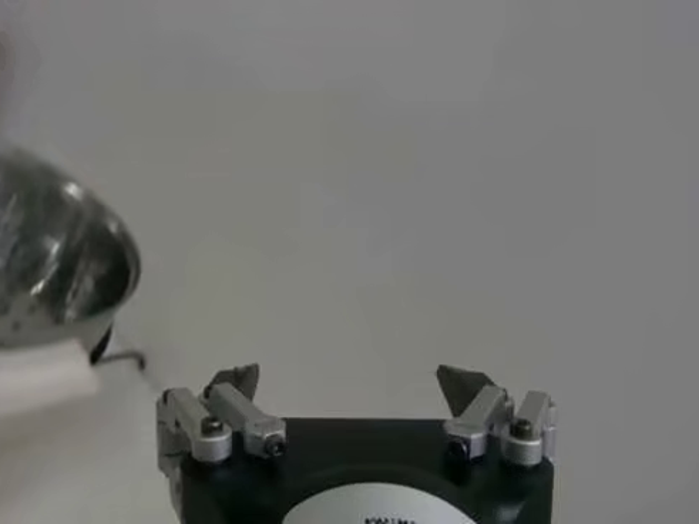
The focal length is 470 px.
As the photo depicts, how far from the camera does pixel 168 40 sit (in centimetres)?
65.0

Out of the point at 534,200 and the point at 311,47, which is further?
the point at 311,47

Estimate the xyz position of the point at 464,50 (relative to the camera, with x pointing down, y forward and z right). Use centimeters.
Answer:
(-19.6, 43.6, 10.6)

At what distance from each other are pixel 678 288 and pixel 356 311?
275 millimetres

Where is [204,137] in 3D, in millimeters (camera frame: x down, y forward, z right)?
(-165, 610, -193)

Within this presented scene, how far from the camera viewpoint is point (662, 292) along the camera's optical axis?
36.2 centimetres

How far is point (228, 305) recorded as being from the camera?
58.2 cm

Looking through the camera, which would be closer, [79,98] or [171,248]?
[171,248]

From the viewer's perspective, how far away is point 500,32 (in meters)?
0.420

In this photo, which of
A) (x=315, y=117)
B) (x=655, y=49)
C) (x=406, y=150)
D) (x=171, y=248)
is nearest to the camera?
(x=655, y=49)

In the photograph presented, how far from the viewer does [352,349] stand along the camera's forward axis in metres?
0.494

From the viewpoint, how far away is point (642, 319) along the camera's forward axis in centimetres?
36.9

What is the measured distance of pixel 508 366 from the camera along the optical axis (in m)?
0.418

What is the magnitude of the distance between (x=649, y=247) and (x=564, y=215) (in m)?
0.065

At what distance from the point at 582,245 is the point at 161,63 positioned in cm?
59.9

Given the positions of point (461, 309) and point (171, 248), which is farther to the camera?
point (171, 248)

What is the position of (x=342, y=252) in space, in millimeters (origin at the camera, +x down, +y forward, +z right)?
(-10, 500, -8)

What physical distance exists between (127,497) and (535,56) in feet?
1.813

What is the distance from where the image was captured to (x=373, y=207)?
48.2 centimetres

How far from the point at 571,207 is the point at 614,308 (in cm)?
8.7

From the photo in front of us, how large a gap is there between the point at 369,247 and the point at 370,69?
0.607 feet

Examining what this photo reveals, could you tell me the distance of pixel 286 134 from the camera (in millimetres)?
540

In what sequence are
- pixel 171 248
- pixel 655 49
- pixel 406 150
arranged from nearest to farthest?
pixel 655 49 → pixel 406 150 → pixel 171 248
